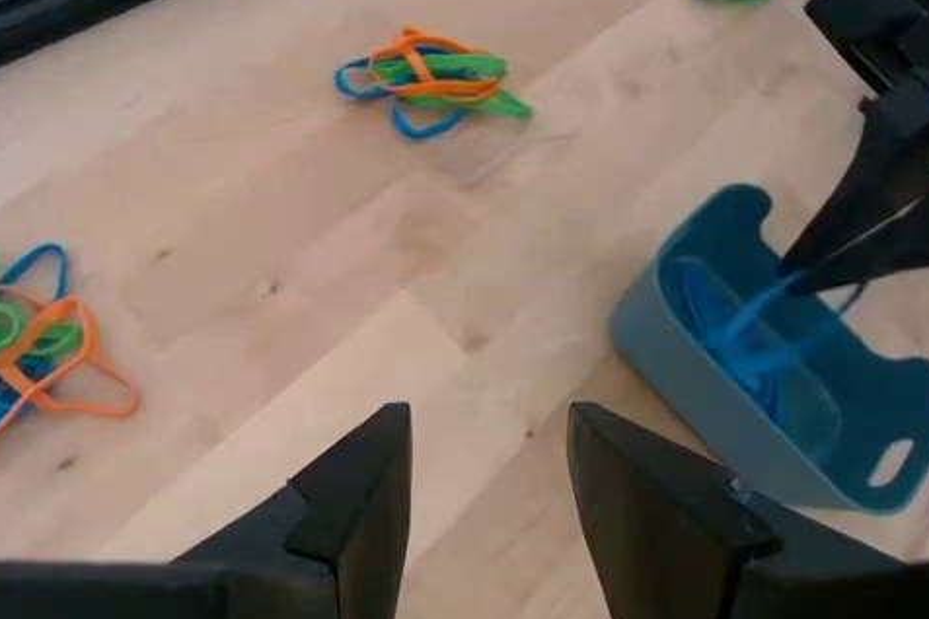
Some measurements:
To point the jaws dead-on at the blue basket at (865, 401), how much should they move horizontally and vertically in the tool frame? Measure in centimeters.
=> Right by 21.9 centimeters; down by 9.3 centimeters.
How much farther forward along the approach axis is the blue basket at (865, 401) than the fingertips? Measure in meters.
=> 0.203 meters.
